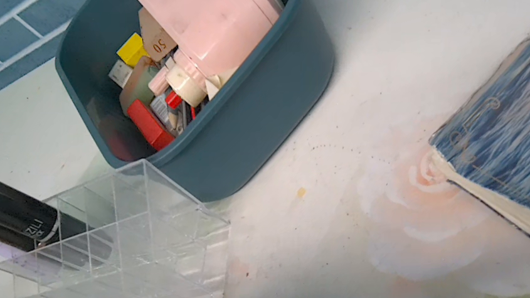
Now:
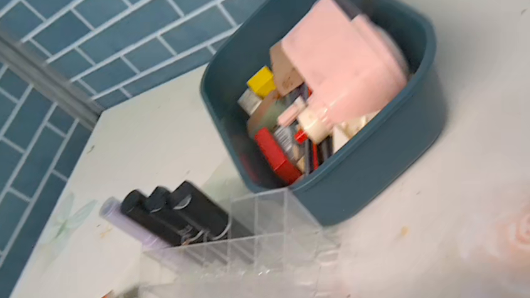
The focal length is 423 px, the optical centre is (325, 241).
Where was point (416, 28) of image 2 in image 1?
out of view
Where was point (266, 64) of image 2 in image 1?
[136, 30]
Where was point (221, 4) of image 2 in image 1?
out of view
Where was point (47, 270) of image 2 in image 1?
out of view
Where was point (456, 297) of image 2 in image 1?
[361, 254]
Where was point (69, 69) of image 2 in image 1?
out of view
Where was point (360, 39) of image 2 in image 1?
out of view
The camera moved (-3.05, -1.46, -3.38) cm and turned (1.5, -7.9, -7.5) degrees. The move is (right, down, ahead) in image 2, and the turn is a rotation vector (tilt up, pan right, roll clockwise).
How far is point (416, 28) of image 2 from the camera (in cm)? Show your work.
In image 1: out of view, so can't triangulate
Depth ~ 29.0 cm
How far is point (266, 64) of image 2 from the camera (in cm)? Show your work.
In image 1: (136, 30)
Lens distortion: small, but non-square pixels can throw off triangulation
Depth ~ 45.6 cm
